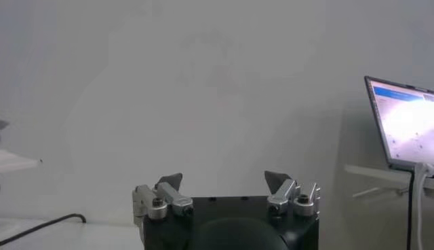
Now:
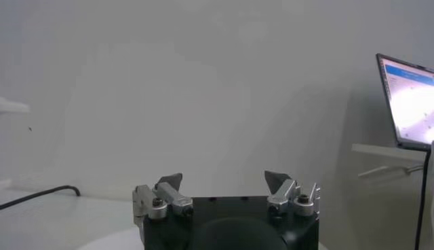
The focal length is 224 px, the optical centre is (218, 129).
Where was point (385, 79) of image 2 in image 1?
[374, 101]
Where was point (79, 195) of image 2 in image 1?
[84, 222]
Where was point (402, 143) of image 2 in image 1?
[392, 164]
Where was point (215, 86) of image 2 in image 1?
[210, 115]
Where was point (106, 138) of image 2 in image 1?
[109, 167]
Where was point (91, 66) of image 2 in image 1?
[96, 102]
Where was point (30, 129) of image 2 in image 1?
[41, 161]
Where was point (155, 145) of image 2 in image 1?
[155, 172]
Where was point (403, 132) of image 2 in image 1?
[394, 152]
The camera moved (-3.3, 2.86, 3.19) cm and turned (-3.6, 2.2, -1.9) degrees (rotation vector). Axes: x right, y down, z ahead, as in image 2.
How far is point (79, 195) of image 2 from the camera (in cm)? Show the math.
In image 1: (84, 222)
Lens distortion: small
Corrected for the turn = (84, 222) rotated by (3.6, -2.2, 1.9) degrees = (73, 203)
Shift in y = 203 − 195 = 8 px, too small to triangulate
Estimated depth ≈ 48.7 cm
